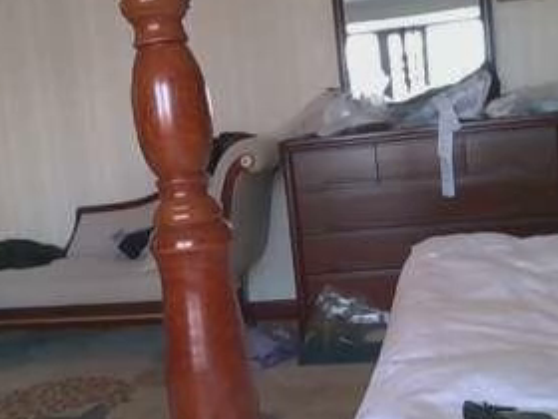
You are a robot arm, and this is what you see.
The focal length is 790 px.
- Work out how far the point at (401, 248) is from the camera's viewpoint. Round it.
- 3.3 m.
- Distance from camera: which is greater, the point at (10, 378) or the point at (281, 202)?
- The point at (281, 202).
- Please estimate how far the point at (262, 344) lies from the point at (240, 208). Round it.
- 0.6 m.
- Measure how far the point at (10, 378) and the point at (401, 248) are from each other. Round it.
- 1.8 m.
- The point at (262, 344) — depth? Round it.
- 3.3 m.
